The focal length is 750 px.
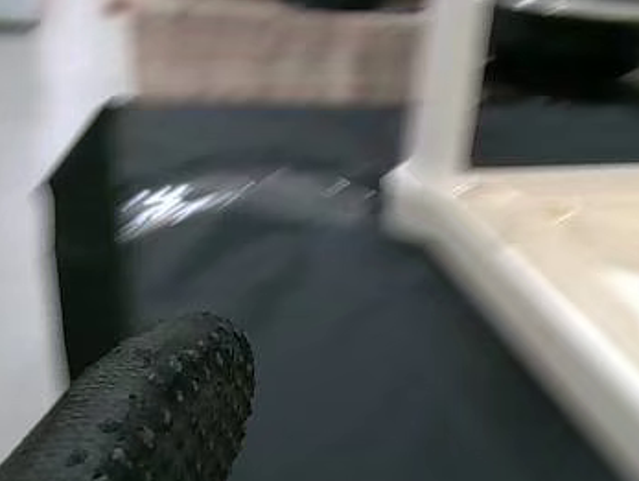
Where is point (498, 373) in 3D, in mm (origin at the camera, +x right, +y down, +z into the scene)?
(83, 63, 344)

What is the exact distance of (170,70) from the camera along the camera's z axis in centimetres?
105.5

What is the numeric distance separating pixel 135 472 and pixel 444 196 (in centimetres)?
38.9

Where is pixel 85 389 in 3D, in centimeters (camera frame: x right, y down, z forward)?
(-2.3, 1.5, 7.7)

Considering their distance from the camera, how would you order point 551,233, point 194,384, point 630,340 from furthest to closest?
point 551,233
point 630,340
point 194,384

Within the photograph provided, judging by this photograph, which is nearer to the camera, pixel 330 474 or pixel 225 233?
pixel 330 474

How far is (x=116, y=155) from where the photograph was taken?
0.54 metres

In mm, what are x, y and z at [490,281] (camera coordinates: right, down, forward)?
(89, 22, 385)

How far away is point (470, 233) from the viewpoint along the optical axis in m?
0.41

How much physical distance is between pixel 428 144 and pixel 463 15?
0.08 m

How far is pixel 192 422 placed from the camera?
8.2 cm

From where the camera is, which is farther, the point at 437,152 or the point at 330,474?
the point at 437,152

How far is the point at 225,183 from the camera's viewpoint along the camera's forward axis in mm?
508

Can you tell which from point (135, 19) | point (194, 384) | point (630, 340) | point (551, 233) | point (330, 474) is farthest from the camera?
point (135, 19)

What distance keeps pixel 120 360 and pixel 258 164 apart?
1.510 ft

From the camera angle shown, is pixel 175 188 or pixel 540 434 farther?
pixel 175 188

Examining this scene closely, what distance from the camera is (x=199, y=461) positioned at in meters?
0.08

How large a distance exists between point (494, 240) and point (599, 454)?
13.9 centimetres

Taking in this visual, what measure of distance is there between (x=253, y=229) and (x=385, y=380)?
0.503 ft

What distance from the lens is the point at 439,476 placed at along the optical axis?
0.28m

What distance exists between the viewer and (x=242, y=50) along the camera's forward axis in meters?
1.06

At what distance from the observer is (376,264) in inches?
16.96

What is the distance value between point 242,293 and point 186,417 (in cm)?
31.3
